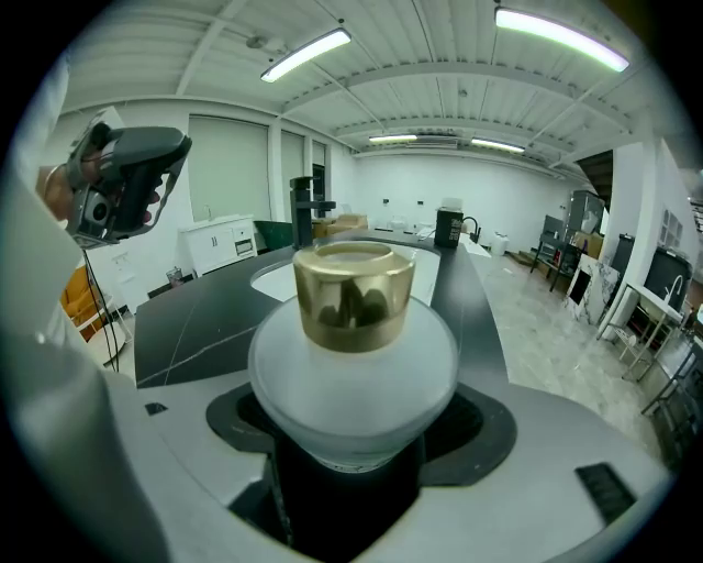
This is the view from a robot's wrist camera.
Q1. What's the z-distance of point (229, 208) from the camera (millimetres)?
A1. Approximately 2510 millimetres

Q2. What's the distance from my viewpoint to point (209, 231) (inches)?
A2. Approximately 72.1 inches

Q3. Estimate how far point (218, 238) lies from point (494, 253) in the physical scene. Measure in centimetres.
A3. Approximately 609.4 centimetres

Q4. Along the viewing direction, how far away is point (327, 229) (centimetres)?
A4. Approximately 364.0 centimetres

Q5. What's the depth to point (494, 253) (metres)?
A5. Approximately 3.746 metres

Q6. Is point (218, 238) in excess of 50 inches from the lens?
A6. Yes

